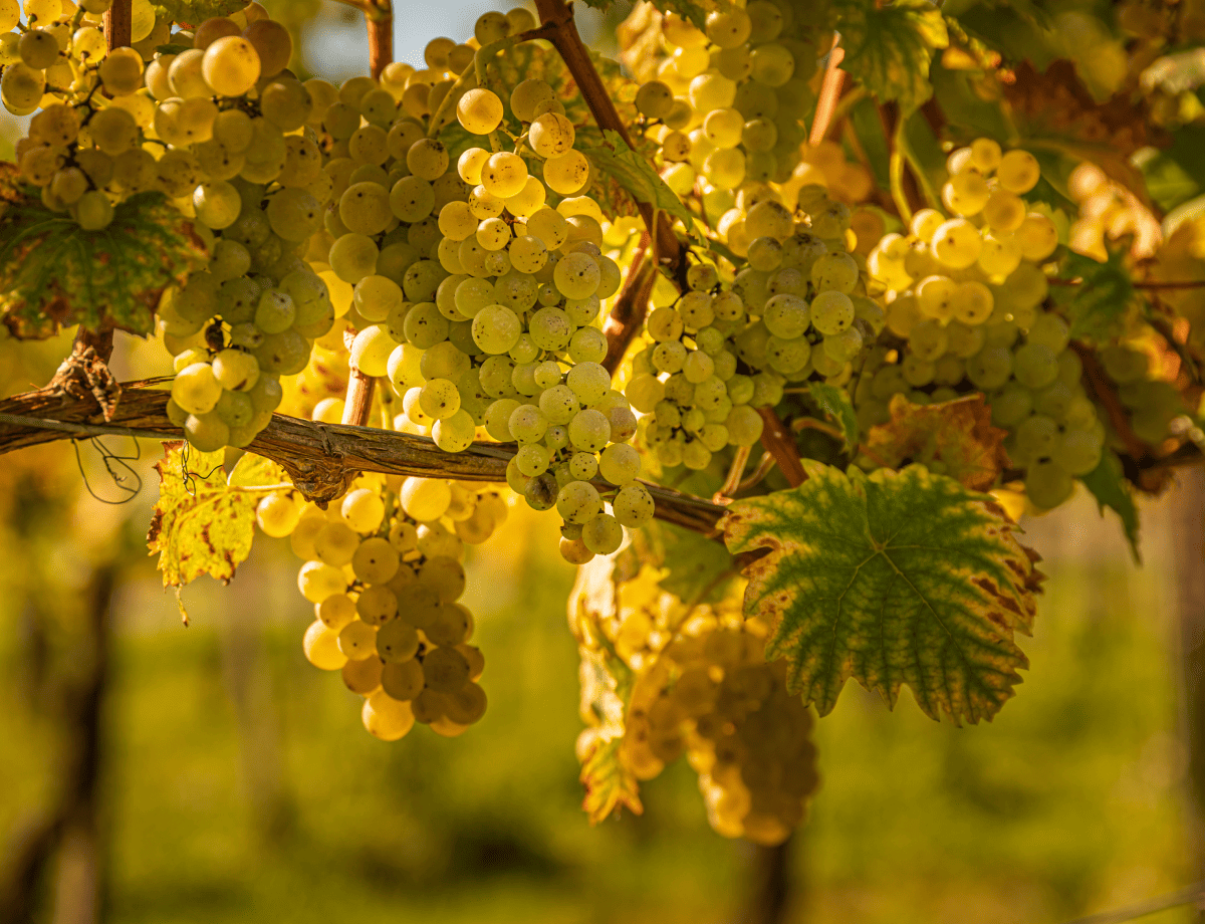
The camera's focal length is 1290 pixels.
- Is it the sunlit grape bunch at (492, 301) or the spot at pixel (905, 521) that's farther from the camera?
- The spot at pixel (905, 521).
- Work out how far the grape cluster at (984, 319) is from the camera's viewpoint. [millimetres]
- Approx. 466 millimetres.
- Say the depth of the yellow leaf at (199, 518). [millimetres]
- Approx. 413 millimetres.
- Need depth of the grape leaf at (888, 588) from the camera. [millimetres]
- Approx. 414 millimetres.
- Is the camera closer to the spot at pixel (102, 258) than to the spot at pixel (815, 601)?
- Yes.
